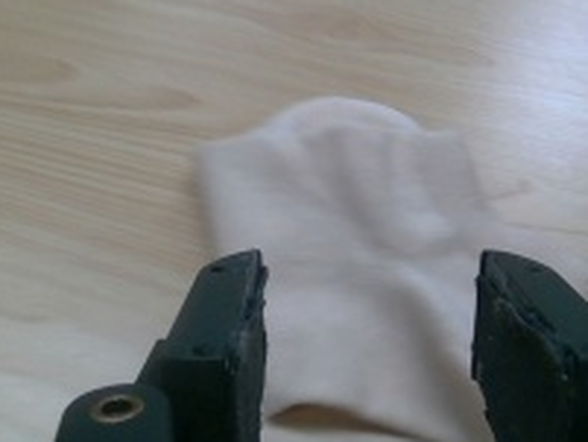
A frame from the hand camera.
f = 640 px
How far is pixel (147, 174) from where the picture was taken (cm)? 21 cm
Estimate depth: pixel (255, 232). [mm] 176 mm
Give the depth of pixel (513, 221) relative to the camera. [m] 0.19 m
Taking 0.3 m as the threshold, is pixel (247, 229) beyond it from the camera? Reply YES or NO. NO
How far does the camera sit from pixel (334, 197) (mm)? 176 mm
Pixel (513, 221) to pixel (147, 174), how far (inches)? 5 in
